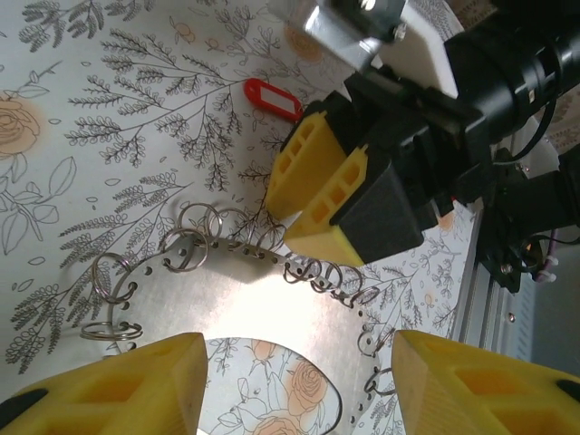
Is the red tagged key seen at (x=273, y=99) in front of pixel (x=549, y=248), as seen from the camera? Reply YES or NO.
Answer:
YES
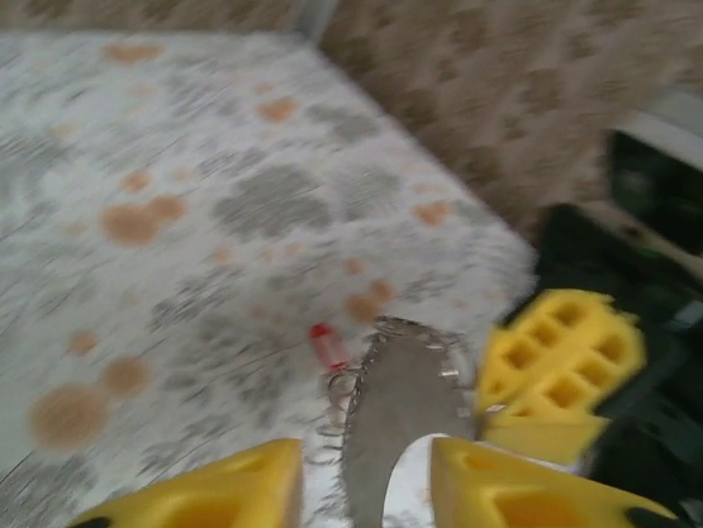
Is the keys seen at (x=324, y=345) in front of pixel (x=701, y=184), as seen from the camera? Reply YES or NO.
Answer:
NO
